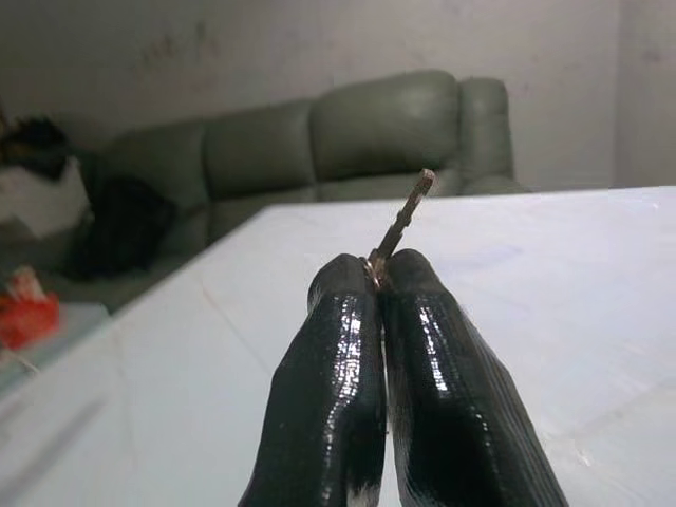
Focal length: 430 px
Prompt: Where in the image do you see a small metal key, and how far from the camera (in cm)?
Response: 407,216, 12.3 cm

Prompt: What's the camera depth reading for the spot at 411,342?
Response: 6.8 cm

Prompt: Distance of the spot at 97,391 from the lens?
Response: 36.4 cm

